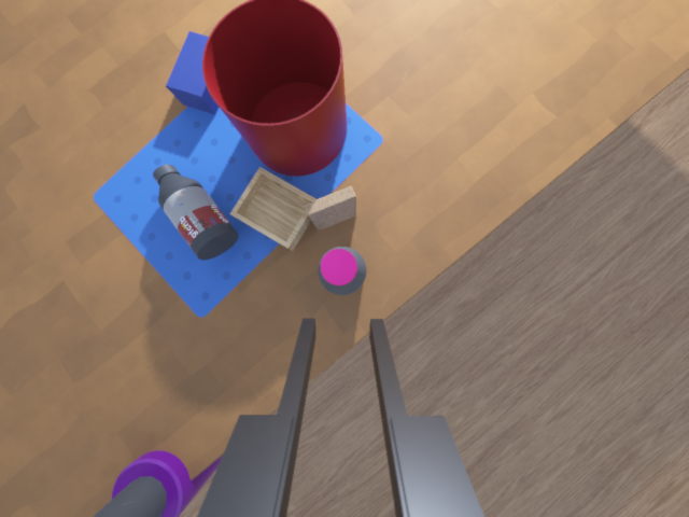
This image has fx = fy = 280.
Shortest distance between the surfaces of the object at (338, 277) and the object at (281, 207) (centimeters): 6
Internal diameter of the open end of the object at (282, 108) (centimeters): 14
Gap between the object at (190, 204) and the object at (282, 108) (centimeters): 8
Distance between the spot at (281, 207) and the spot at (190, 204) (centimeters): 11
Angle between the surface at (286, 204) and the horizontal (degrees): 0
